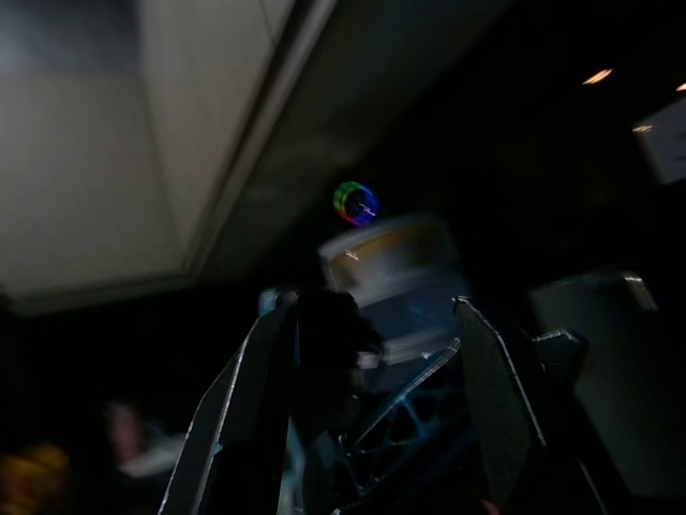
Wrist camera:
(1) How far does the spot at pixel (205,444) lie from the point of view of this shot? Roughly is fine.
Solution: 7 cm
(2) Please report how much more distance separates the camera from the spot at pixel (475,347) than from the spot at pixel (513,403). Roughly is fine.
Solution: 2 cm
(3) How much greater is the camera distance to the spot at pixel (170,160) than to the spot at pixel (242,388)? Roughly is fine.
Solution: 87 cm
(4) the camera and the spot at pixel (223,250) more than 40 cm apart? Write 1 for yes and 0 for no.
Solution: 1
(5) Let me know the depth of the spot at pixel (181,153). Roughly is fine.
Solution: 88 cm
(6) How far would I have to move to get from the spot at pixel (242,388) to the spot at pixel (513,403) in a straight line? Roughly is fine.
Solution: 5 cm
